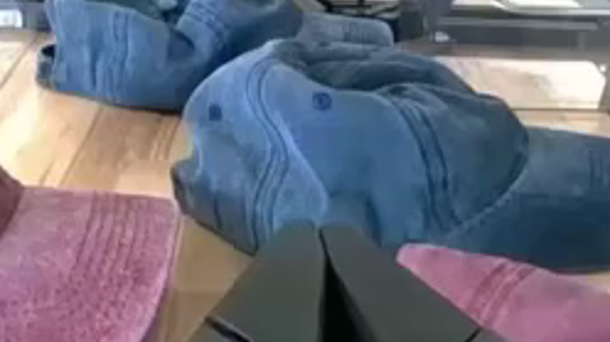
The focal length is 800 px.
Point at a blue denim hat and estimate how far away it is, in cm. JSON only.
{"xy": [163, 18], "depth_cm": 63.4}
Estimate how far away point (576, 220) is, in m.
0.43
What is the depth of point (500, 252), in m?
0.42
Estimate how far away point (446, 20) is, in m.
0.71
